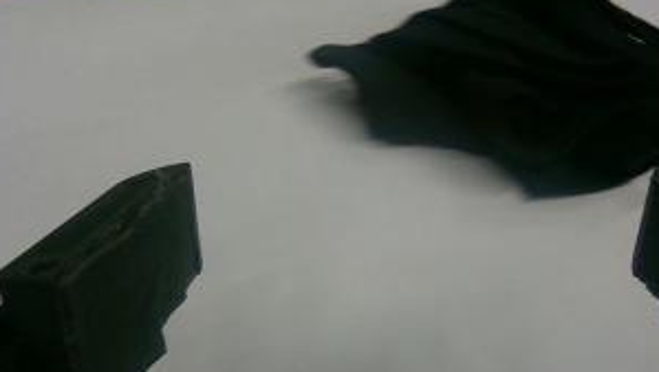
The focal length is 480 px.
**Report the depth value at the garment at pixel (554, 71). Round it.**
~23 cm

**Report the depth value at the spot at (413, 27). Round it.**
~26 cm

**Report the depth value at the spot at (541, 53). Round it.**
~23 cm

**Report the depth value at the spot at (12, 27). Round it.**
~32 cm

